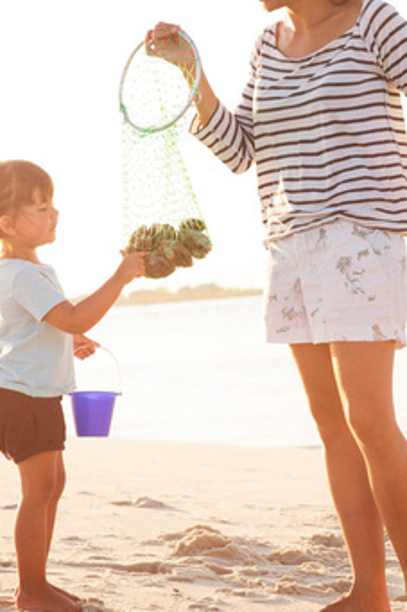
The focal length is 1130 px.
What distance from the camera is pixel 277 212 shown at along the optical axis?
142 inches

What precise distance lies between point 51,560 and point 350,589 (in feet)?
4.02

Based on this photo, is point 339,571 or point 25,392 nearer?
point 25,392

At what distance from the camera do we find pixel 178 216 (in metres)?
3.76

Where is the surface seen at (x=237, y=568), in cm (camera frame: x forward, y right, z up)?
(441, 13, -99)

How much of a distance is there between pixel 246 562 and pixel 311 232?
1.63 metres

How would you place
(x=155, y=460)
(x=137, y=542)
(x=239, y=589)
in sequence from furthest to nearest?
(x=155, y=460)
(x=137, y=542)
(x=239, y=589)

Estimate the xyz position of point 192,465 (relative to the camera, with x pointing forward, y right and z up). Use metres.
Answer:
(7.75, -0.07, -1.07)

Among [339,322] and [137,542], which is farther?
[137,542]

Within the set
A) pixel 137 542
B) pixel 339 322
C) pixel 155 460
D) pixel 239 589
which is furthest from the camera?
pixel 155 460

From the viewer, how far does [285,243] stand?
3591 millimetres

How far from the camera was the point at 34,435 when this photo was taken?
3707mm

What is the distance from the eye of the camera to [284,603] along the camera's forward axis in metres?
3.89

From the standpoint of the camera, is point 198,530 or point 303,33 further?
point 198,530

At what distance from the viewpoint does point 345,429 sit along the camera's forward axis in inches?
144

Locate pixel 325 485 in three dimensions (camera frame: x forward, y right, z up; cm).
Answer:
(674, 72, -105)

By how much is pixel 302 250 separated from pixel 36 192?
3.11 feet

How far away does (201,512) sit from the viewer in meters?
5.73

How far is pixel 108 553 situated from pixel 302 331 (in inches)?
61.6

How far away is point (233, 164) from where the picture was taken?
3788 mm

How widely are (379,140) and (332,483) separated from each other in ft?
3.60

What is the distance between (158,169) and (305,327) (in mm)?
758

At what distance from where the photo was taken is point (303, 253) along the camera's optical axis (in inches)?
137
